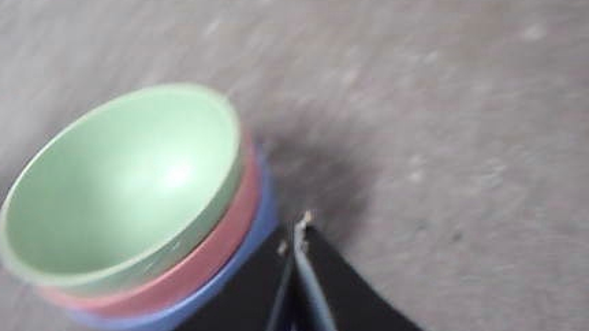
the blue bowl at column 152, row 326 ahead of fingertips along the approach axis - 0.15 meters
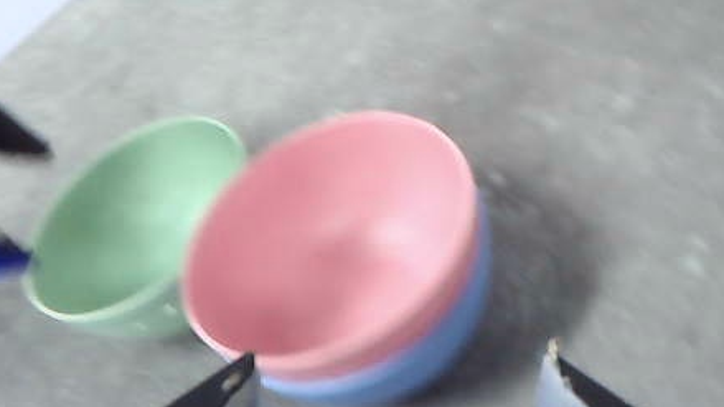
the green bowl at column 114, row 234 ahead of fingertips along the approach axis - 0.35 meters
